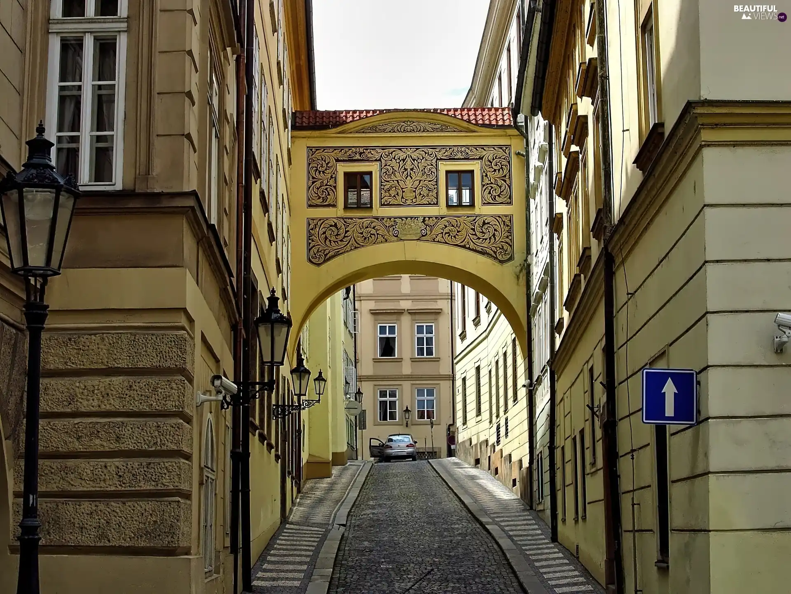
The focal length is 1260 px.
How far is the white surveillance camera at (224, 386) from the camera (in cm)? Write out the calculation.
Edges: (210, 378), (237, 393)
Real size ≈ 28.5 cm
Apparent size = √((237 - 210)² + (393 - 378)²) = 31 px
Depth = focal length × real size / apparent size = 1260 × 28.5 / 31 = 1158.4 cm
